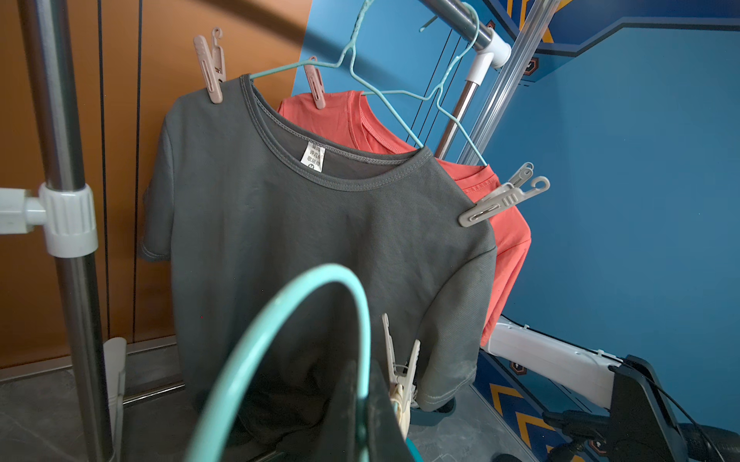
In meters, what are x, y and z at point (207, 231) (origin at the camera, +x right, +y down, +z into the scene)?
(-0.194, 0.006, 0.324)

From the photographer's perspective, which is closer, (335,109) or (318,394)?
(335,109)

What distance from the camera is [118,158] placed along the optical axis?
36.7 centimetres

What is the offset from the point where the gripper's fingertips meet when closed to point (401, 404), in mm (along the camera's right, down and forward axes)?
(36, 101, 140)

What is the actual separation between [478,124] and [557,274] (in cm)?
43.7

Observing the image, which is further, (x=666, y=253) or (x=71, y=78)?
(x=666, y=253)

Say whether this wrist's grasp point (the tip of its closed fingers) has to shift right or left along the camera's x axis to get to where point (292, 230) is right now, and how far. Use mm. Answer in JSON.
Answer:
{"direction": "left", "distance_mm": 85}

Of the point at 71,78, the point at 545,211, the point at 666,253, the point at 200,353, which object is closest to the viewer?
the point at 71,78

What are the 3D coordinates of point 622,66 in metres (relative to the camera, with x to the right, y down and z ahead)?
(0.568, -0.327, 0.563)

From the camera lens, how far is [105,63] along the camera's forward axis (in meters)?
0.32

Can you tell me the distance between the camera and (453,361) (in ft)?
0.92

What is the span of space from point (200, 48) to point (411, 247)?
28.8 centimetres

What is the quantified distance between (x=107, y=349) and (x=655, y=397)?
2.696 feet

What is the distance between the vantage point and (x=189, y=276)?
1.116ft

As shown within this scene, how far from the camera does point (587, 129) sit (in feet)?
1.99

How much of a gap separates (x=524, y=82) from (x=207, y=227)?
0.84m

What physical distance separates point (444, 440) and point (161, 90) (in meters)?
0.79

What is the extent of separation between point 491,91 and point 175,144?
0.77 m

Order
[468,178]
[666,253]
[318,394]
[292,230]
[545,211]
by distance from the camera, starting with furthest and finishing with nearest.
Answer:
[545,211]
[666,253]
[318,394]
[468,178]
[292,230]

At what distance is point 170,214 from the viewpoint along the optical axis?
1.061ft

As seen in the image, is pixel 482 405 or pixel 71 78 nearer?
pixel 71 78

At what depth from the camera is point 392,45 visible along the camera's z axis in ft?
1.69

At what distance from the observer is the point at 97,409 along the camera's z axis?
0.28 m

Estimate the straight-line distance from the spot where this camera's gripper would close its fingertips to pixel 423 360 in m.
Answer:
0.24

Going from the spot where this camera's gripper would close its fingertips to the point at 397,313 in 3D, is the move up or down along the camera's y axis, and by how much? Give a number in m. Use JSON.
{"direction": "down", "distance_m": 0.047}

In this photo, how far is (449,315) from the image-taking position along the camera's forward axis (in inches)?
10.69

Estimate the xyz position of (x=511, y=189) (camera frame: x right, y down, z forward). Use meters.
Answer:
(0.146, -0.035, 0.254)
